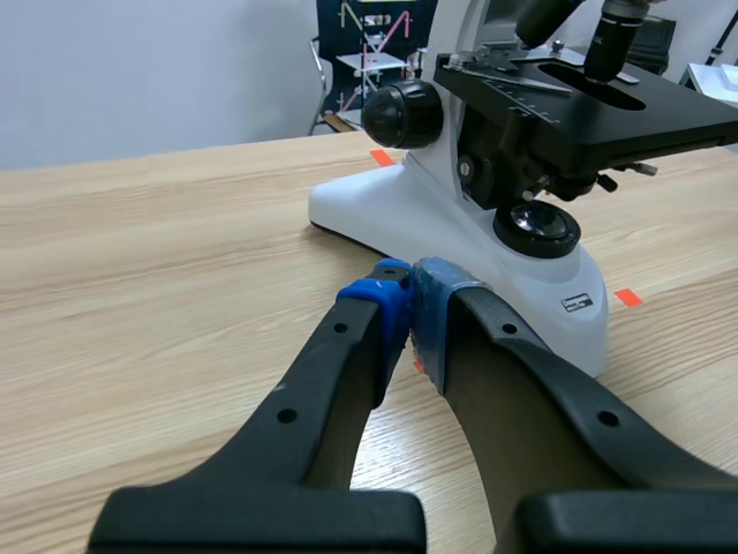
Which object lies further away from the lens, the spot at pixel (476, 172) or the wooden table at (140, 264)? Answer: wooden table at (140, 264)
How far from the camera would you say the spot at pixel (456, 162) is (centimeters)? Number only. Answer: 36.7
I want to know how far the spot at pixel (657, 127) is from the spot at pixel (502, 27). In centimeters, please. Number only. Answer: 14.3
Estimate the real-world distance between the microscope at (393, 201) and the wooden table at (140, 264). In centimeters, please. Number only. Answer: 23.3
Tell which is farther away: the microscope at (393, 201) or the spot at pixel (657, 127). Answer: microscope at (393, 201)
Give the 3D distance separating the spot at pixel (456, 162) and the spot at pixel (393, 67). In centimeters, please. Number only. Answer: 113.1
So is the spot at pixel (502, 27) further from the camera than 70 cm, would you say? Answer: No.
